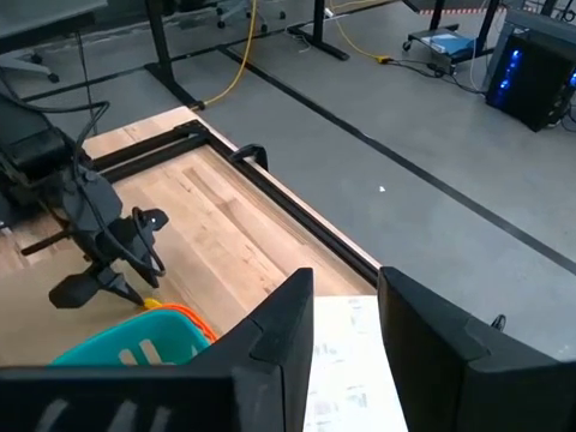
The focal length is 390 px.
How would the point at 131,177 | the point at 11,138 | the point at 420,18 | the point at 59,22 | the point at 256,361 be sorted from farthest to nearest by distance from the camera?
the point at 420,18 → the point at 59,22 → the point at 131,177 → the point at 11,138 → the point at 256,361

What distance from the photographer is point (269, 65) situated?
344.6cm

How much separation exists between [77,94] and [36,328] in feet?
9.41

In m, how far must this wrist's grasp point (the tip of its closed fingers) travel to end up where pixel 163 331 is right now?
0.47

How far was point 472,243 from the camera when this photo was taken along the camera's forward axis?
1967 mm

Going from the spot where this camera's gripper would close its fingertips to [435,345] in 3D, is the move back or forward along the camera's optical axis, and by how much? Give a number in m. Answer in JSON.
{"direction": "back", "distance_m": 0.042}

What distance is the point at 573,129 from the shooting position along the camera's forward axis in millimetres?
2742

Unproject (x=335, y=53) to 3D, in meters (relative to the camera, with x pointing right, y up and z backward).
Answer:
(0.437, 1.479, -3.529)

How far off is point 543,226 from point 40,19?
2362 millimetres

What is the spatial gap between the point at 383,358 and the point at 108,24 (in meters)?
4.12

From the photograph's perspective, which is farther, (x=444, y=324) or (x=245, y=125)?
(x=245, y=125)

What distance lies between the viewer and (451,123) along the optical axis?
9.153 feet

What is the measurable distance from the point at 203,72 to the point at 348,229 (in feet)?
6.77

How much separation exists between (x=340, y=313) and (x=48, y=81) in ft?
11.15

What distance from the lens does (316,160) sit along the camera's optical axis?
2463 mm

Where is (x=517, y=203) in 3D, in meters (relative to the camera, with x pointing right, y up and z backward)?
(1.341, 0.073, -2.185)

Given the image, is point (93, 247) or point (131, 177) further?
point (131, 177)

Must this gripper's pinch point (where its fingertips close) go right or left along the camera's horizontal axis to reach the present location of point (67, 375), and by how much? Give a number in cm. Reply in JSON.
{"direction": "left", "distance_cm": 3.8}

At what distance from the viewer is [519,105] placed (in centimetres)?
280.0

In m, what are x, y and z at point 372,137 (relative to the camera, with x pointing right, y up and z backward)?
(0.585, 0.539, -2.654)

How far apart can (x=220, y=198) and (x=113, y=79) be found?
285.4 centimetres

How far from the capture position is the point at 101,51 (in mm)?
3542

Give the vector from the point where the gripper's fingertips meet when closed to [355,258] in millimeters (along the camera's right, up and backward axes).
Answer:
(101, -55, -566)

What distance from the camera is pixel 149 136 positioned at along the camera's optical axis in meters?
0.95

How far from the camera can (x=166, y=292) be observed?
64.4 cm

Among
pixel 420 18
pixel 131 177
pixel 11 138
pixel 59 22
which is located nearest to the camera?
pixel 11 138
